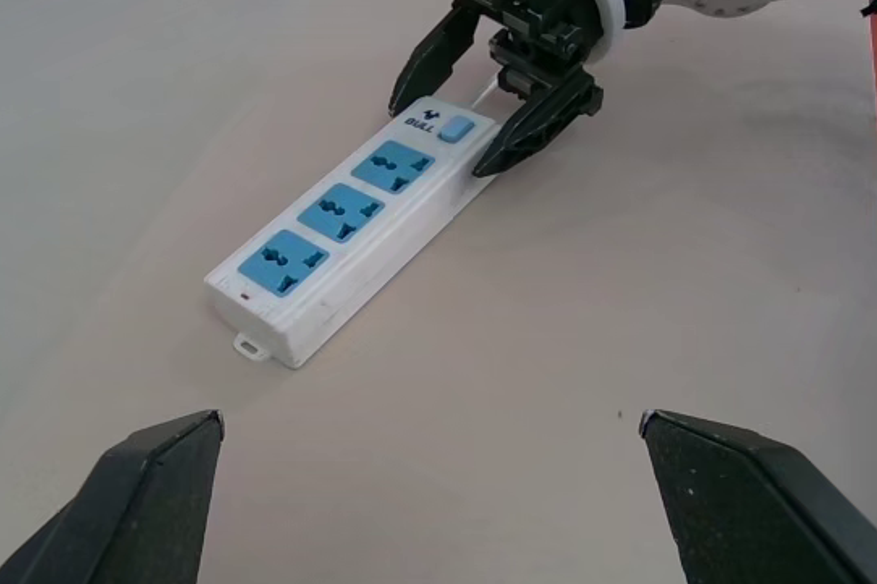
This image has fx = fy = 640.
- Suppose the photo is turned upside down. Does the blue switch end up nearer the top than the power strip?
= no
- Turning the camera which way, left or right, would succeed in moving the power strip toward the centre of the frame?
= left
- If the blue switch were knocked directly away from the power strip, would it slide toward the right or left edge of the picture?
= right
